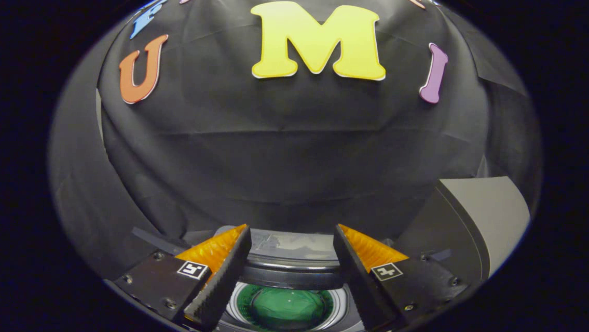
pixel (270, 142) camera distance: 20.2 in.
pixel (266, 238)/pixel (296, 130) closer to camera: Pixel (266, 238).
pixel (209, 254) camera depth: 3.5 in.
